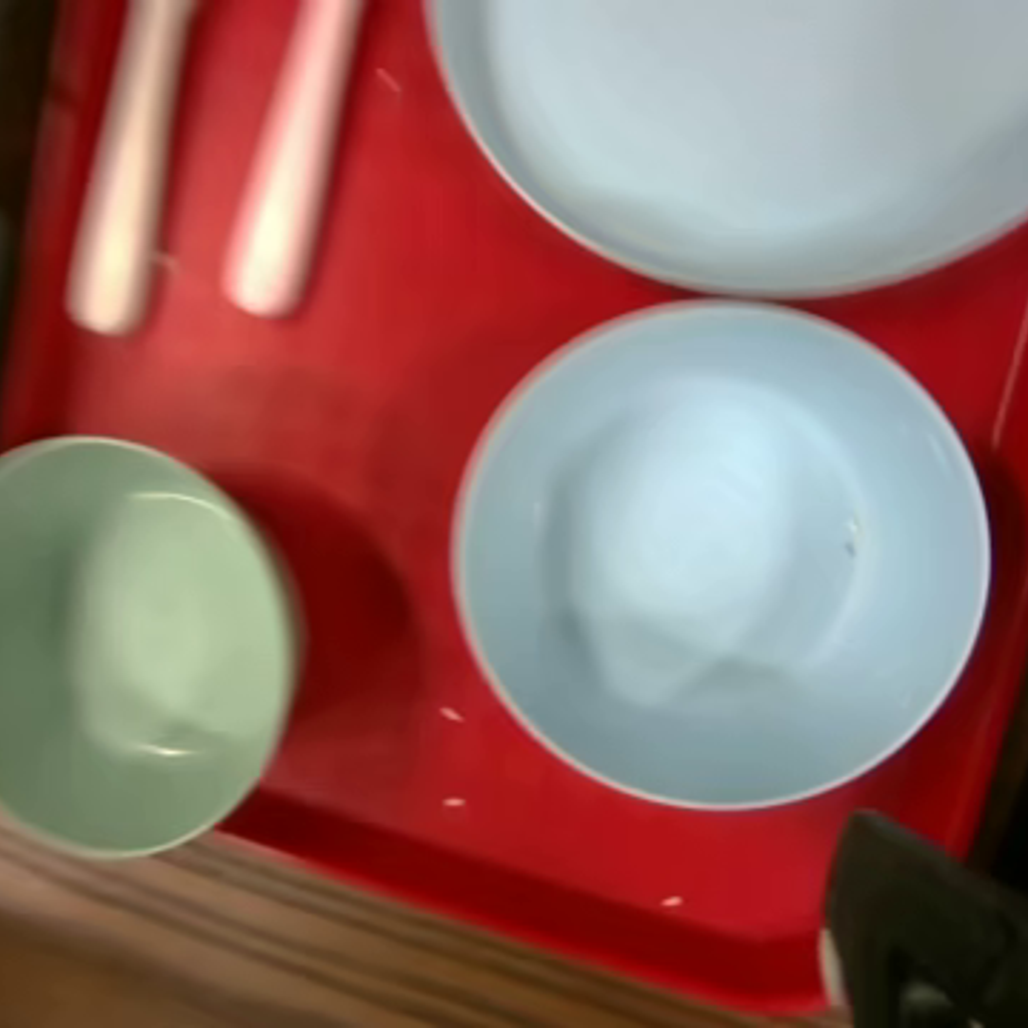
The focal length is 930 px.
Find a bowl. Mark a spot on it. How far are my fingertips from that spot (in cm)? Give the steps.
Where the fingertips would meet: pixel (386, 850), depth ≈ 9.5 cm
Bowl: pixel (723, 512), depth ≈ 25.8 cm
Forward = object depth − fingertip depth = 25.8 − 9.5 = 16.3 cm
Right of the fingertips ≈ 9.4 cm
Down from the fingertips ≈ -3.4 cm
Total distance = √(forward² + right² + down²) = √(16.3² + 9.4² + (-3.4)²) = 19.1 cm
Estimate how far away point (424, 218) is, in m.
0.278
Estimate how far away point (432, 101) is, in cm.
27.5
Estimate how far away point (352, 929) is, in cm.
29.7
